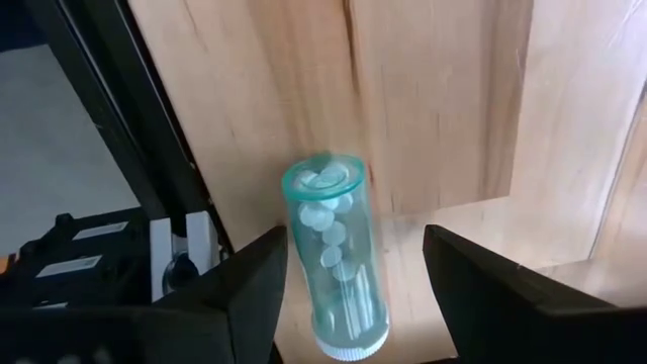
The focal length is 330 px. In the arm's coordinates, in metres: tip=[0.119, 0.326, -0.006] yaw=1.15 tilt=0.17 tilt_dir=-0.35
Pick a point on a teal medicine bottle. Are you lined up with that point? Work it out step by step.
Teal medicine bottle: at (337, 257)
Where the gripper would land: (361, 237)
Error right in the image ≈ -0.008 m
Error up in the image ≈ 0.004 m
Image right, in the arm's axes = (cos(yaw), sin(yaw)) = (cos(1.15), sin(1.15)) = (0.408, 0.913)
Image up, in the arm's axes = (-sin(yaw), cos(yaw)) = (-0.913, 0.408)
Move = error right * image right + error up * image up = -0.008 * (0.408, 0.913) + 0.004 * (-0.913, 0.408) = (-0.007, -0.006) m
Goal = tip + move = (0.119, 0.326) + (-0.007, -0.006) = (0.112, 0.320) m
Distance to move = sqrt((-0.007)^2 + (-0.006)^2) = 0.009 m
Lined up (within 0.02 m)? 0.009 < 0.02, so yes
